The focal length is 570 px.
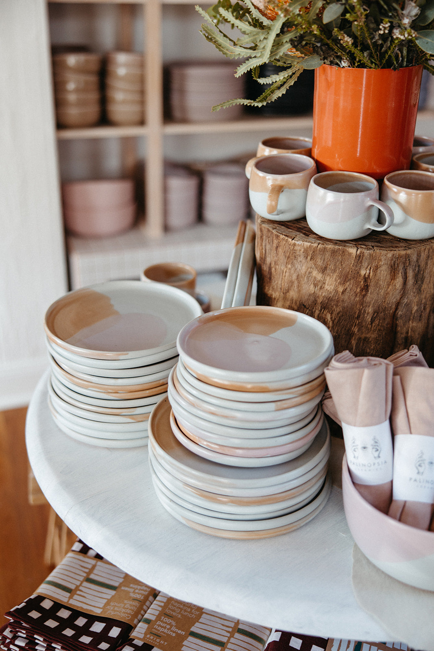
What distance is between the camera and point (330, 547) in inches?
28.9

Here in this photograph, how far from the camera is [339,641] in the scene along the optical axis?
36.8 inches

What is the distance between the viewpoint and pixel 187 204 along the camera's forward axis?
95.0 inches

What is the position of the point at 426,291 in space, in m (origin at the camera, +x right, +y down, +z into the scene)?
(0.33, -0.05, 0.89)

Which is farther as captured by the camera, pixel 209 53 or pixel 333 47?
pixel 209 53

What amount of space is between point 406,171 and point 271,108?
1642mm

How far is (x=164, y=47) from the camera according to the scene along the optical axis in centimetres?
245

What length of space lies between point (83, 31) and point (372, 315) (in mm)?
1999

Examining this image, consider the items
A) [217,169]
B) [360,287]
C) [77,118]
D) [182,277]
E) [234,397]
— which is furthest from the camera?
[217,169]

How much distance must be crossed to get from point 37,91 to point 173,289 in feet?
4.31

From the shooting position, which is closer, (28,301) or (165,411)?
(165,411)

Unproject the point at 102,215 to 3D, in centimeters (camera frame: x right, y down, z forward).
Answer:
(-47, -45, 231)

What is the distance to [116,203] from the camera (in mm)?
2316

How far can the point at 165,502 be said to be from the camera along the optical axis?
2.56 ft

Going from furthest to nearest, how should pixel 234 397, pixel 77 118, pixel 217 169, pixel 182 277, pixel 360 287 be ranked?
1. pixel 217 169
2. pixel 77 118
3. pixel 182 277
4. pixel 360 287
5. pixel 234 397

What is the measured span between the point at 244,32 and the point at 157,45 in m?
1.40

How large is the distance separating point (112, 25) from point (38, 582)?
208 centimetres

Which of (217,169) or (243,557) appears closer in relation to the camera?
(243,557)

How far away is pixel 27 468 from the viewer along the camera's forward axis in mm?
2008

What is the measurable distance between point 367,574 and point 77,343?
0.52 m

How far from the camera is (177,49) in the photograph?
2465mm

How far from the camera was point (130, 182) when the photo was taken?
233 centimetres

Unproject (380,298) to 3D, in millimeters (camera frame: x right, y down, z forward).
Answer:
(251, -41, 868)
